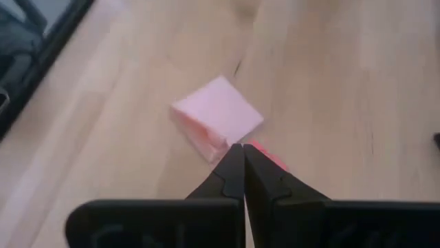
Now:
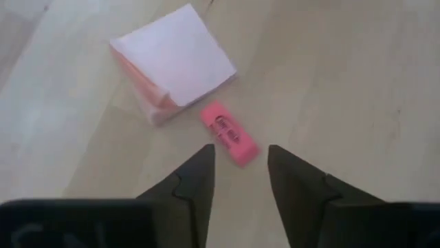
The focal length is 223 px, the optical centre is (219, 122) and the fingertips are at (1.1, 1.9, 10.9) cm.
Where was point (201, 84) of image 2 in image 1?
[242, 129]
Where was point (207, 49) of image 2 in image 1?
[241, 105]
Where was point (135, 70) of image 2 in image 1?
[196, 123]
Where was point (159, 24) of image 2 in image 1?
[205, 91]
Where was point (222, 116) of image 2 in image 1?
[260, 150]
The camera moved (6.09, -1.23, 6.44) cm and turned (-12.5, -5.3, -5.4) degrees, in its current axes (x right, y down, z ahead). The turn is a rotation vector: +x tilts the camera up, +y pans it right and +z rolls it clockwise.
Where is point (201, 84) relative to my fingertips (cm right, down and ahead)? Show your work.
Same point in image 1: (242, 129)
Lens distortion: small
Corrected for the turn = (242, 129) rotated by (12.5, 5.3, 5.4) degrees = (265, 83)
Shift in x = 265 - 201 = 64 px
Pixels from centre = 265 - 219 = 46 px
Depth = (focal length * move right - pixels from centre * move ahead) / shift = (223 * 6.09 - 46 * 6.44) / 64 = (1358.07 - 296.24) / 64 = 1061.83 / 64 = 16.6 cm
Right of the camera = (x - centre x) * depth / focal length = (201 - 219) * 16.6 / 223 = -1.3 cm
Down from the camera = (y - centre y) * depth / focal length = (84 - 122) * 16.6 / 223 = -2.8 cm
Offset = (right, down, depth) - fingertips = (-1.3, -2.8, 16.6) - (1.1, 1.9, 10.9) = (-2.4, -4.7, 5.7) cm
Between the fingers? no
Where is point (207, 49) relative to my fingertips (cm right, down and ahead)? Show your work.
Same point in image 1: (241, 105)
Lens distortion: small
Corrected for the turn = (241, 105) rotated by (12.5, 5.3, 5.4) degrees = (267, 57)
Shift in x = 267 - 207 = 60 px
Pixels from centre = 267 - 219 = 48 px
Depth = (focal length * move right - pixels from centre * move ahead) / shift = (223 * 6.09 - 48 * 6.44) / 60 = (1358.07 - 309.12) / 60 = 1048.95 / 60 = 17.5 cm
Right of the camera = (x - centre x) * depth / focal length = (207 - 219) * 17.5 / 223 = -0.9 cm
Down from the camera = (y - centre y) * depth / focal length = (49 - 122) * 17.5 / 223 = -5.7 cm
Offset = (right, down, depth) - fingertips = (-0.9, -5.7, 17.5) - (1.1, 1.9, 10.9) = (-2.0, -7.6, 6.6) cm
Between the fingers? no
